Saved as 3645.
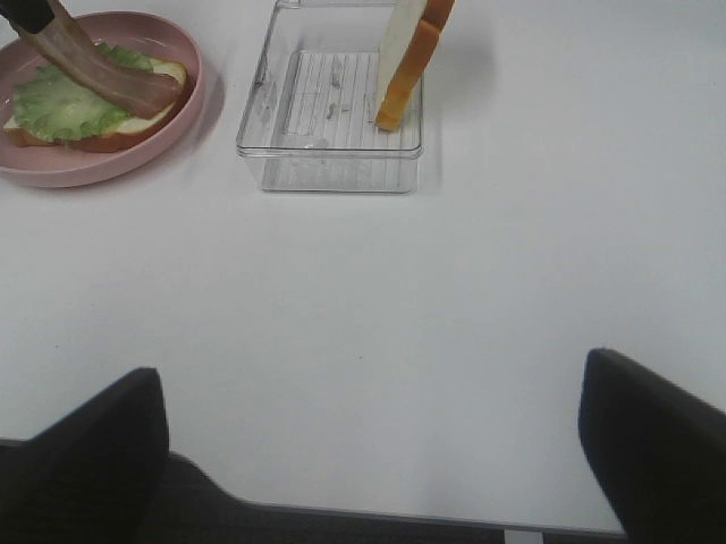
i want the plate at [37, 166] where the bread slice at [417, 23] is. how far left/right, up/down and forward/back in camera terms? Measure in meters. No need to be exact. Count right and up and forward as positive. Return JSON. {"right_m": 0.29, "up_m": 0.09, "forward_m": -0.06}
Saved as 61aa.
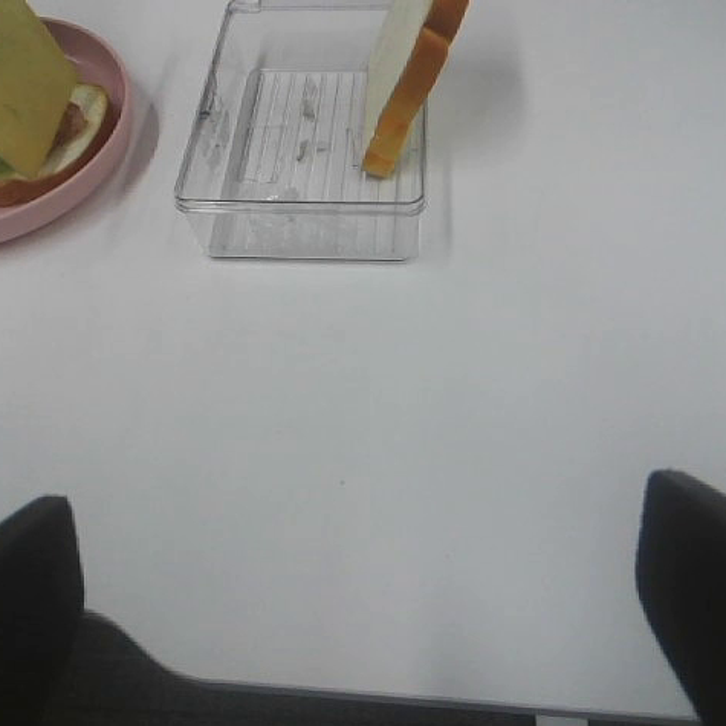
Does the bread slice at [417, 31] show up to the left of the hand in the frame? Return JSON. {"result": false}
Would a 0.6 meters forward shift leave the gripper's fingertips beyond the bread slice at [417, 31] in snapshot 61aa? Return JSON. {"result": true}
